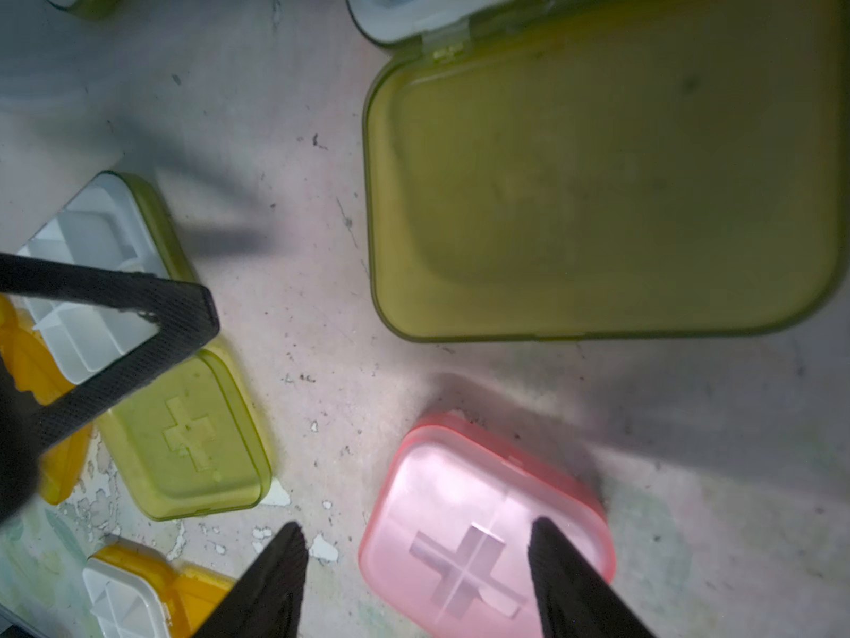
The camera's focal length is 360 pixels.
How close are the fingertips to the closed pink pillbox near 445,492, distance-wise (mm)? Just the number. 23
